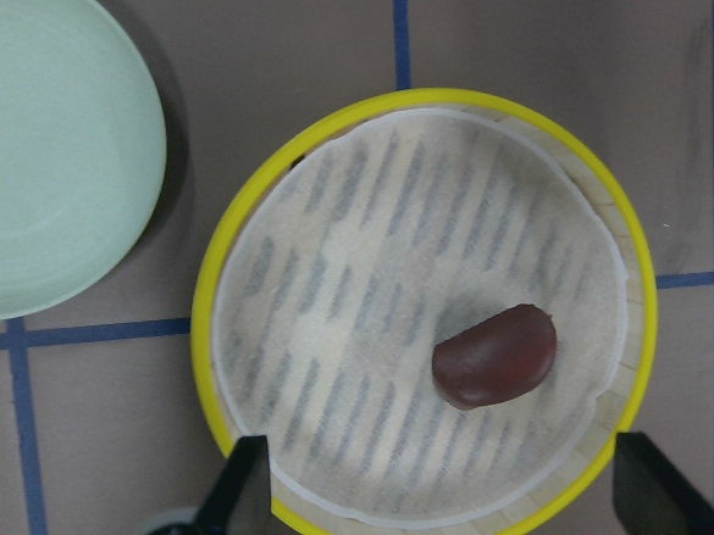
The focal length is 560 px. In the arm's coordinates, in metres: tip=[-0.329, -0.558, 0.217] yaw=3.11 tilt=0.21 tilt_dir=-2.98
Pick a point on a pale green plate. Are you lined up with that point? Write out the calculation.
Pale green plate: pixel (82, 127)
Going straight down, the gripper lands at: (366, 342)
Gap right in the picture ≈ -0.152 m
Gap up in the picture ≈ 0.116 m
Picture right, in the arm's axes = (cos(yaw), sin(yaw)) = (cos(3.11), sin(3.11)) = (-1.000, 0.032)
Picture up, in the arm's axes = (-sin(yaw), cos(yaw)) = (-0.032, -1.000)
Move = gap right · picture right + gap up · picture up = -0.152 · (-1.000, 0.032) + 0.116 · (-0.032, -1.000) = (0.148, -0.121) m
Goal = tip + move = (-0.329, -0.558) + (0.148, -0.121) = (-0.181, -0.679) m
Distance to move = √(0.148² + (-0.121)²) = 0.191 m
Lined up (within 0.02 m)? 0.191 ≥ 0.02, so no
